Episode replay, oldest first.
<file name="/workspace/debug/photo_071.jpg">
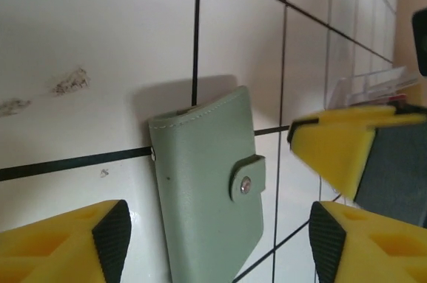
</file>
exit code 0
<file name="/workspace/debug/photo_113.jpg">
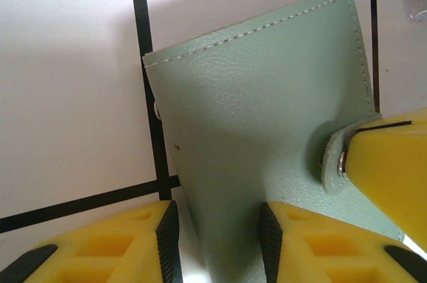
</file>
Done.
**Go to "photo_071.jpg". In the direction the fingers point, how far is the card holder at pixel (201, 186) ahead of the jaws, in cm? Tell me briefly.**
3.9 centimeters ahead.

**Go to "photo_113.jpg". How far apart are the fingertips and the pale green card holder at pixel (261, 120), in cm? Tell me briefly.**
3.3 centimeters, roughly.

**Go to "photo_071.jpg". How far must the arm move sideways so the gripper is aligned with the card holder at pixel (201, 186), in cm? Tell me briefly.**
Should be 0.8 centimeters left.

